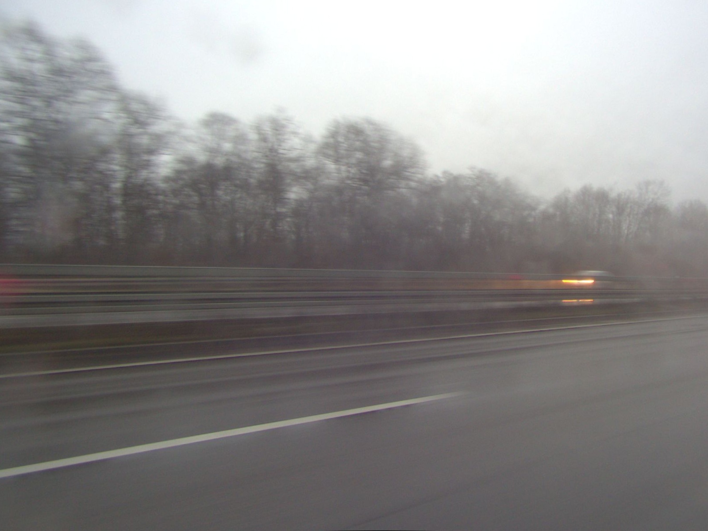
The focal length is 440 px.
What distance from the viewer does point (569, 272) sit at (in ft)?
48.7

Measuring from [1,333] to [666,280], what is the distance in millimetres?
22019

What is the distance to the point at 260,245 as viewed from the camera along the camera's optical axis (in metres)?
36.1

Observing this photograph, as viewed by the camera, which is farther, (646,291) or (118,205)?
(118,205)

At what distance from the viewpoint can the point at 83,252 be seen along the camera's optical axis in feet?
27.3

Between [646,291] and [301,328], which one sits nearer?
[301,328]

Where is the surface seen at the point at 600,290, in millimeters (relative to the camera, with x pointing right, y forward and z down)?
(9136, 15575, 873)

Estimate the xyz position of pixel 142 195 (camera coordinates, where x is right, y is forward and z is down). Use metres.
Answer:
(-18.21, 38.90, -5.76)

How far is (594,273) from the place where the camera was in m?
15.6

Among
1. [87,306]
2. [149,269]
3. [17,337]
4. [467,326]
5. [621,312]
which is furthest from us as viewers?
[621,312]

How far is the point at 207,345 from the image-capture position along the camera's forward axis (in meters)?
8.16

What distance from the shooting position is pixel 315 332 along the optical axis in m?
9.36

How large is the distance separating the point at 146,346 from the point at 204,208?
31267 mm

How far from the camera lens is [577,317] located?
44.0ft

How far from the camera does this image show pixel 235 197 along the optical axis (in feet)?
163

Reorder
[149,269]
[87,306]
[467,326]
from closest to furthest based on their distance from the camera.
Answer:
[87,306] → [149,269] → [467,326]

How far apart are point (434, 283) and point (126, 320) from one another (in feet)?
24.0

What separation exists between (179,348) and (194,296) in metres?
1.28

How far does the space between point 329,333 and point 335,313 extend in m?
1.24

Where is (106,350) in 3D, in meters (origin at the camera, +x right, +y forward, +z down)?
(-4.06, 7.45, 1.35)

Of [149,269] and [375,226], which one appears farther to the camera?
[375,226]

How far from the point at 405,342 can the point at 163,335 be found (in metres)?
4.63

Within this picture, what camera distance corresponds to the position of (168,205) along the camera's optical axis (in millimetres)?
37139
